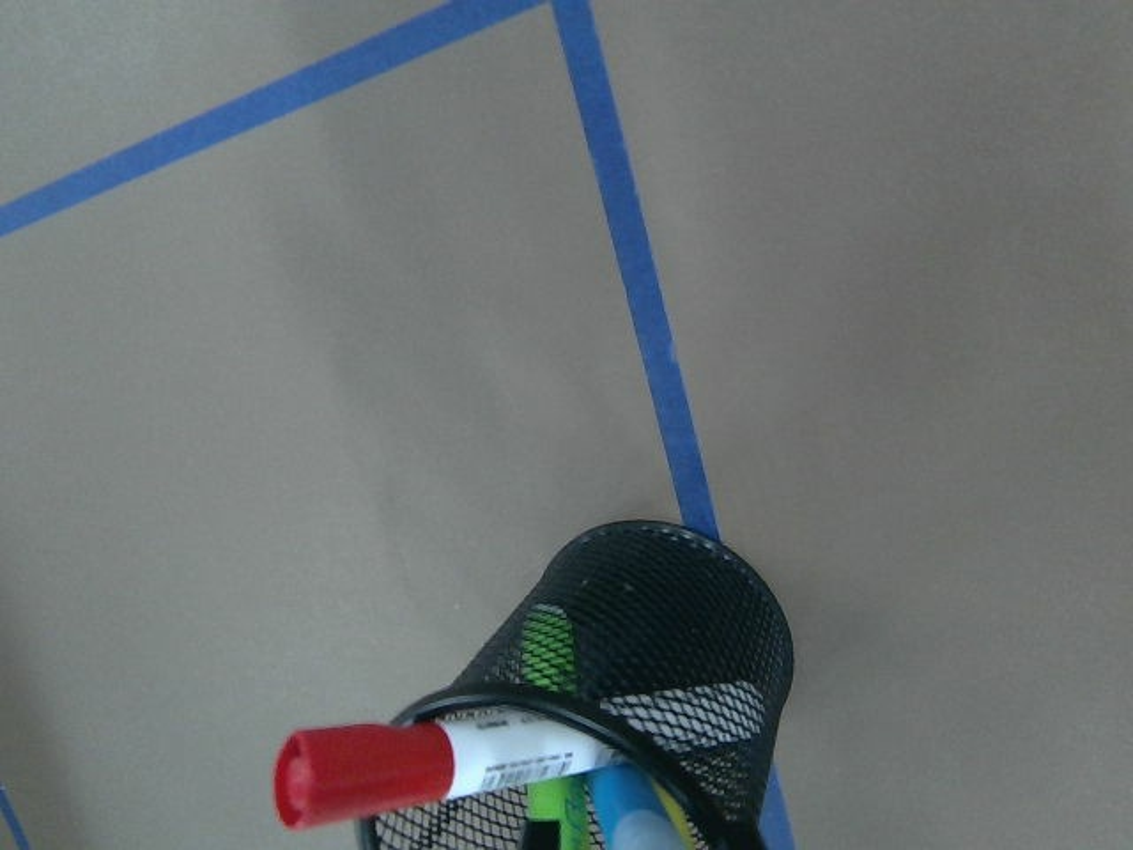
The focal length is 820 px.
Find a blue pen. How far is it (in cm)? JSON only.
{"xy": [634, 822], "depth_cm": 15.3}
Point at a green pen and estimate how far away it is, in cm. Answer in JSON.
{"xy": [556, 801], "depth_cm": 17.0}
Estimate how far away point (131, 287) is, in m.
0.290
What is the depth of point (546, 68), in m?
0.218
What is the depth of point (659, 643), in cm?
19.9
